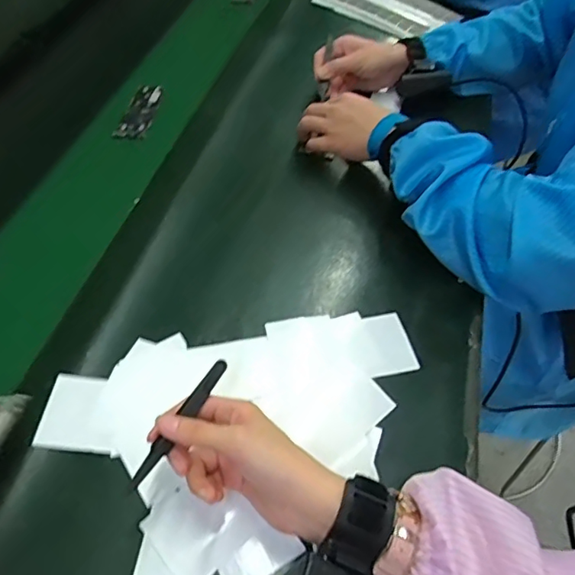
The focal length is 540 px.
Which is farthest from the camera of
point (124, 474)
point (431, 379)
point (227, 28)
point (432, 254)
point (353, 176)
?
point (227, 28)

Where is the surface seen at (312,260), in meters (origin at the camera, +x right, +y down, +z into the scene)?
(0.027, -0.029, 0.574)

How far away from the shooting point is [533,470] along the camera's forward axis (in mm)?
1028

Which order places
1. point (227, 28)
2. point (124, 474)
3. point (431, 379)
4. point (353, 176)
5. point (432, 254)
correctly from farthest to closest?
point (227, 28), point (353, 176), point (432, 254), point (431, 379), point (124, 474)

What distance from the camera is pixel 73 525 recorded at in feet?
1.27

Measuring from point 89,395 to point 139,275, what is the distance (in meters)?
0.14

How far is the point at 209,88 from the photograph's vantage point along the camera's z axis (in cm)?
79.9

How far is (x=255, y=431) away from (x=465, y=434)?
19.4 centimetres

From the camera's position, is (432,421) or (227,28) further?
(227,28)

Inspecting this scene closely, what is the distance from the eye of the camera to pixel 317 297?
21.20 inches

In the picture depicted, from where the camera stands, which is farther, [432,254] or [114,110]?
[114,110]

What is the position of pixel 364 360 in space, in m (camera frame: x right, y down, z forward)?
(0.070, 0.066, 0.485)

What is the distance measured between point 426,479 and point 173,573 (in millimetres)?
188

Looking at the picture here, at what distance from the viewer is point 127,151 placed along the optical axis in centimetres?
67.8

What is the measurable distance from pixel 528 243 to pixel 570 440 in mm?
809

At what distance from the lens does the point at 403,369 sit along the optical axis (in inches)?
19.12

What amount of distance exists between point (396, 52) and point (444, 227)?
0.32m

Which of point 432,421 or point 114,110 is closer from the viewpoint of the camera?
point 432,421

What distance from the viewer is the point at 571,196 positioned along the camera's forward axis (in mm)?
434

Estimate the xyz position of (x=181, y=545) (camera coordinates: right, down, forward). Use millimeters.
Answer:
(-76, 186, 384)

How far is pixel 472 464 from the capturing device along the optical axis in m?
0.43

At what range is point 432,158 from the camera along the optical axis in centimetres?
52.5

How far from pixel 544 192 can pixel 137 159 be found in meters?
0.47
